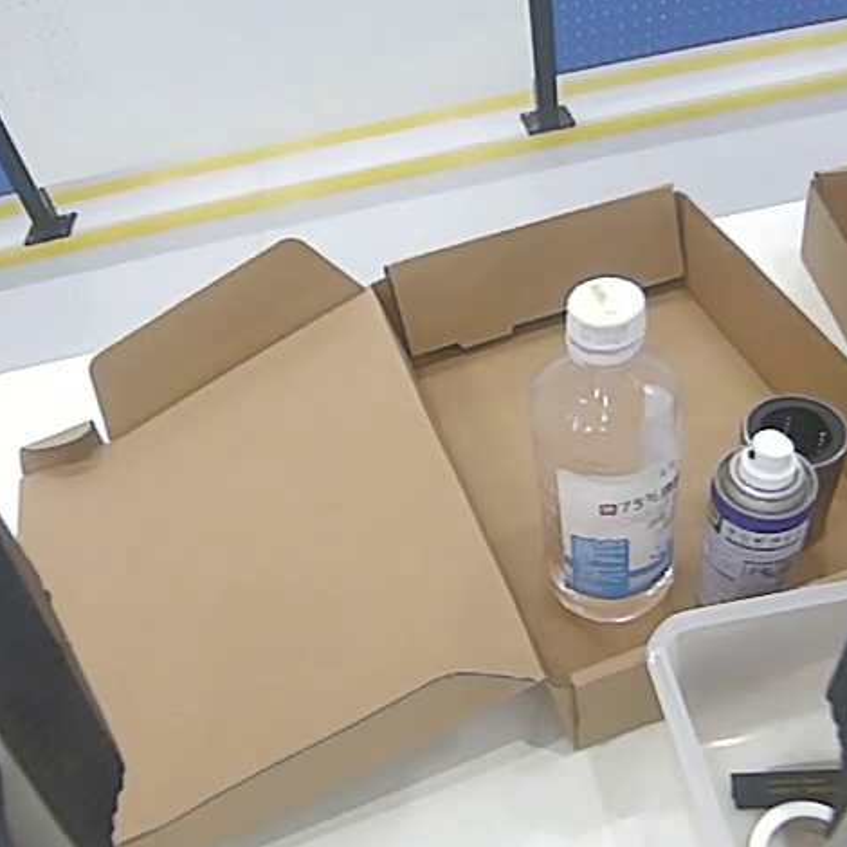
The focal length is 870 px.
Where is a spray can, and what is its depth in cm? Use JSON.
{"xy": [766, 496], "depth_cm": 36.4}
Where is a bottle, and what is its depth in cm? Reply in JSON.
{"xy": [606, 417], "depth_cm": 35.1}
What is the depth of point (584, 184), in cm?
216.8
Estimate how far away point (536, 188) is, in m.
2.188
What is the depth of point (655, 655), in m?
0.328
